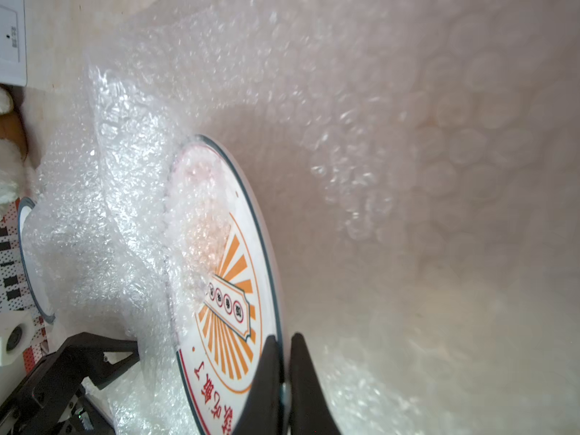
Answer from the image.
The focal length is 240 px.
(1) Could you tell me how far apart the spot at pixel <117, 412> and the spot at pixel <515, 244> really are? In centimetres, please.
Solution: Around 46.4 centimetres.
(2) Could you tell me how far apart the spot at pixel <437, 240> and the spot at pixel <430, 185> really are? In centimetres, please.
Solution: Around 2.3 centimetres.
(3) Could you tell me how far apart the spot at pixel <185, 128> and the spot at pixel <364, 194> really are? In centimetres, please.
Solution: Around 13.3 centimetres.
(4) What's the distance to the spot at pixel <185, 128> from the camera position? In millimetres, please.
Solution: Maybe 172 millimetres.
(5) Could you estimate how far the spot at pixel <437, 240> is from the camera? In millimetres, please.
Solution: Around 112 millimetres.
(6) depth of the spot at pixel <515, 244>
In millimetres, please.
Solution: Looks like 100 millimetres.
